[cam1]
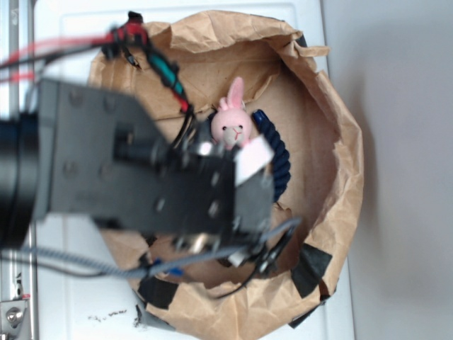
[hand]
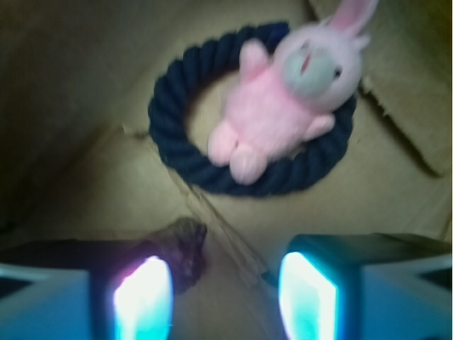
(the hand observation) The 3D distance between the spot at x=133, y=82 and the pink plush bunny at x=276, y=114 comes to 8 centimetres.
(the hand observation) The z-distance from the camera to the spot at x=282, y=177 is 11 centimetres.
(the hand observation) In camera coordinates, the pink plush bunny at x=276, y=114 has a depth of 10 centimetres.
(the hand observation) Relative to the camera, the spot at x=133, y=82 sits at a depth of 13 centimetres.
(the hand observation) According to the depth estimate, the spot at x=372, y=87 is 12 centimetres from the camera.
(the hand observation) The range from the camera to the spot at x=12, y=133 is 10 centimetres.
